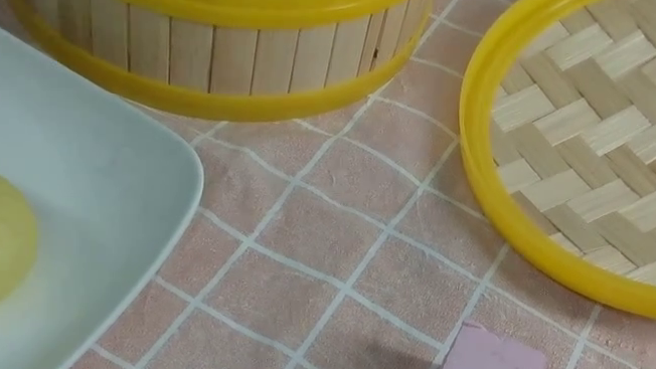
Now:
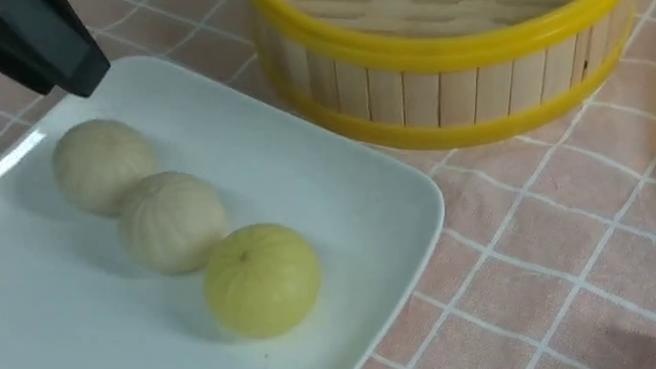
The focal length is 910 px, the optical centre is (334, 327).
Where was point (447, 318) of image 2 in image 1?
[192, 313]
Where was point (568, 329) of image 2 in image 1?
[328, 340]
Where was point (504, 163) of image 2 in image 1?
[278, 146]
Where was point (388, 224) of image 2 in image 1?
[133, 194]
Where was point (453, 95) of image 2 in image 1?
[226, 56]
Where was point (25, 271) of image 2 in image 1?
out of view
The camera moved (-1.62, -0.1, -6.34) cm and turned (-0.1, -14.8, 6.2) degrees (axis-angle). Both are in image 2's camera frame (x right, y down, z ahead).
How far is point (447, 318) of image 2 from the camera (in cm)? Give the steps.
In image 1: (192, 313)
Lens distortion: small
Without the rotation = (192, 313) rotated by (0.1, 14.8, -6.2) degrees = (427, 314)
Disparity in x = 427 - 447 = -20 px
Pixels from centre = 427 - 334 = 93 px
Depth = (focal length * move right - pixels from centre * move ahead) / disparity = (910 * (-1.62) - 93 * (-6.34)) / (-20) = (-1474.2 - (-589.62)) / (-20) = -884.58 / (-20) = 44.2 cm
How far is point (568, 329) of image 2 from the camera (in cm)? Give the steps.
In image 1: (328, 340)
Lens distortion: small
Without the rotation = (328, 340) rotated by (0.1, 14.8, -6.2) degrees = (569, 326)
Disparity in y = 326 - 329 = -3 px, too small to triangulate
Depth ~ 41.8 cm
